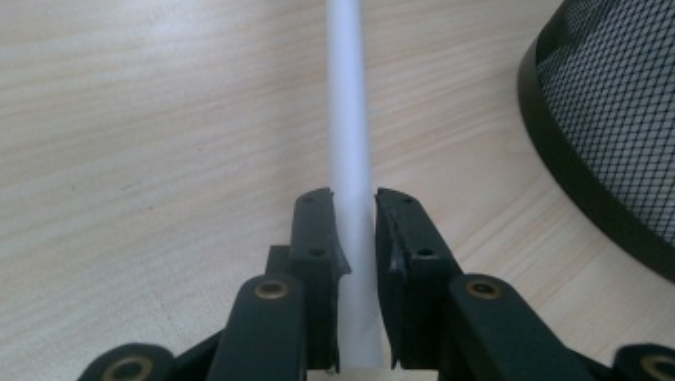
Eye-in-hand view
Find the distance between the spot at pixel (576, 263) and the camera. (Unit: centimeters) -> Roughly 18 cm.
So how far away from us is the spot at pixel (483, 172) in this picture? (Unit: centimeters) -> The spot at pixel (483, 172) sits about 19 cm away.
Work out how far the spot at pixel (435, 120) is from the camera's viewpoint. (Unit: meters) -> That's 0.20 m.
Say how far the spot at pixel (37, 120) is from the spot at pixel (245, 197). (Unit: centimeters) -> It comes to 8 cm.
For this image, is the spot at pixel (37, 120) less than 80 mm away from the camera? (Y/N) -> N.
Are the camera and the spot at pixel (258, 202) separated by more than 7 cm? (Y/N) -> Y.
